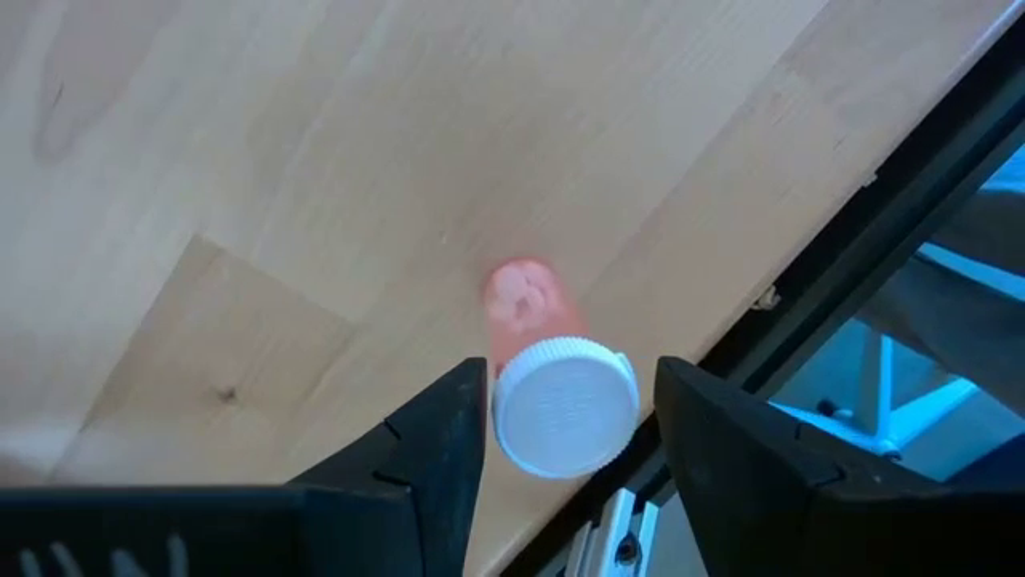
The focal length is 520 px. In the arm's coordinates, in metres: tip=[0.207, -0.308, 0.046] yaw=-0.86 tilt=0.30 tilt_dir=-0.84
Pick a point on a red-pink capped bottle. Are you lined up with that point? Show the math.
Red-pink capped bottle: at (551, 399)
Spot straight below the gripper: (564, 384)
Gap right in the image ≈ -0.009 m
Gap up in the image ≈ 0.008 m, after correcting for the viewing angle (in raw pixels, the point is below the landing spot)
Image right, in the arm's axes = (cos(yaw), sin(yaw)) = (cos(-0.86), sin(-0.86)) = (0.652, -0.758)
Image up, in the arm's axes = (-sin(yaw), cos(yaw)) = (0.758, 0.652)
Move = gap right × image right + gap up × image up = -0.009 × (0.652, -0.758) + 0.008 × (0.758, 0.652) = (0.000, 0.012) m
Goal = tip + move = (0.207, -0.308) + (0.000, 0.012) = (0.207, -0.296) m
Distance to move = √(0.000² + 0.012²) = 0.012 m
Lined up (within 0.02 m)? 0.012 < 0.02, so yes
